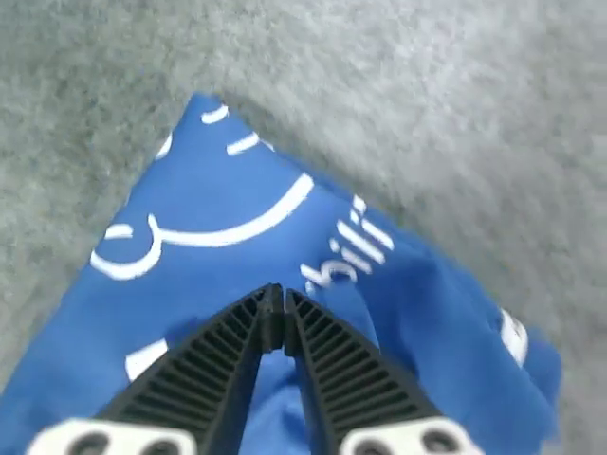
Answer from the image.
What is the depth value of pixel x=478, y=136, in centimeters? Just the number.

17.7

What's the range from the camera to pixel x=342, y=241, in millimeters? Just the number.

156

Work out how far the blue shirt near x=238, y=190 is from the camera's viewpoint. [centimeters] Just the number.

15.4

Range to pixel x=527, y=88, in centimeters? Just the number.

17.5

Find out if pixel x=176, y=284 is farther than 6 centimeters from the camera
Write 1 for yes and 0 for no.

1

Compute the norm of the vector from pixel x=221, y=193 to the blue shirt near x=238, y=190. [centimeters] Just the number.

0.6

